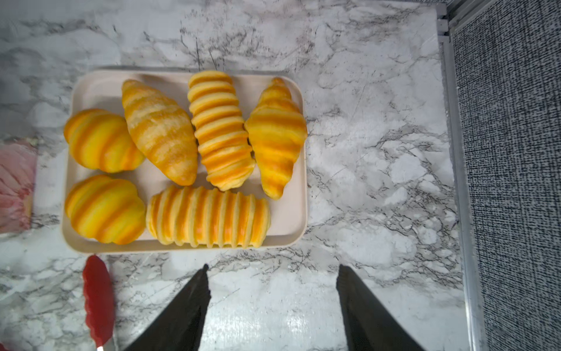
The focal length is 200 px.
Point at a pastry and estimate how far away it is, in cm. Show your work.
Pixel: (225, 149)
Edge pixels: (203, 71), (235, 187)
Size in the image = √((235 - 203)² + (187 - 71)²) = 120 px
Real size ≈ 14.1 cm
Depth = focal length × real size / size in the image = 200 × 14.1 / 120 = 23.5 cm
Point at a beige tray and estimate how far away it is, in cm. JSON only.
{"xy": [96, 91], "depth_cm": 26.8}
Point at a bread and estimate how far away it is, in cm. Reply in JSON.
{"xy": [160, 128], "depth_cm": 22.1}
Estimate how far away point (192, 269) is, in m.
0.26
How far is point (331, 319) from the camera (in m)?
0.27
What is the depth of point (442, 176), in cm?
30.3
